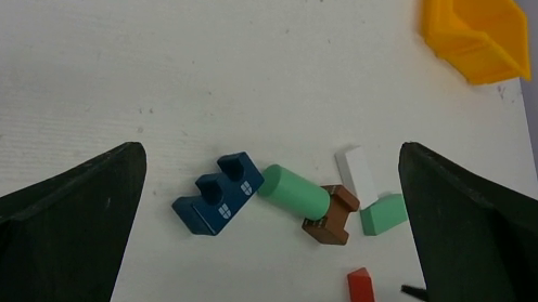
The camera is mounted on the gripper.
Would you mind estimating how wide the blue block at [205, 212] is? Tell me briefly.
Just about 36 mm.
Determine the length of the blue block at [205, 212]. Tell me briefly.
That's around 64 mm.
